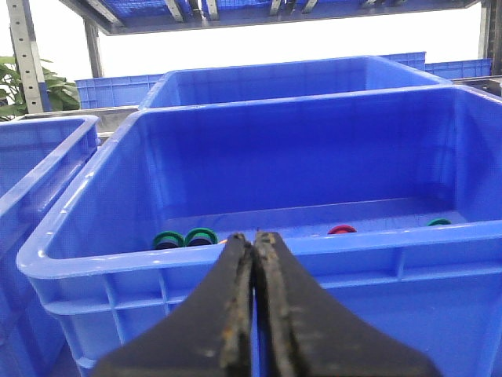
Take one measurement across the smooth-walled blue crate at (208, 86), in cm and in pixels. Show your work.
Actual size ≈ 42.9 cm
Opposite edges: (151, 90), (418, 70)
Size in the image = √((418 − 151)² + (90 − 70)²) = 268 px
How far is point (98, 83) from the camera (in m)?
1.329
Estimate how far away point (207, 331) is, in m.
0.064
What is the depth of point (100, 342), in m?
0.230
